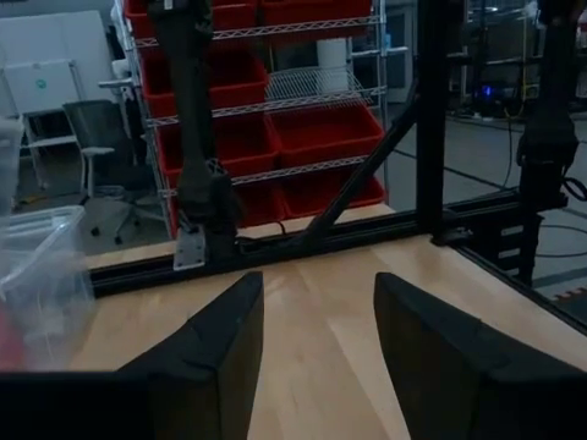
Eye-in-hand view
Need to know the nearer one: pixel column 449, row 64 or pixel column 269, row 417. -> pixel column 269, row 417
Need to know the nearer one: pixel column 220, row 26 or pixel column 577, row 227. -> pixel column 220, row 26
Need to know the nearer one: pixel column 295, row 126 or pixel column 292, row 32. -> pixel column 292, row 32
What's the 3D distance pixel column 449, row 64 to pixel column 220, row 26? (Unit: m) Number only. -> 1.35
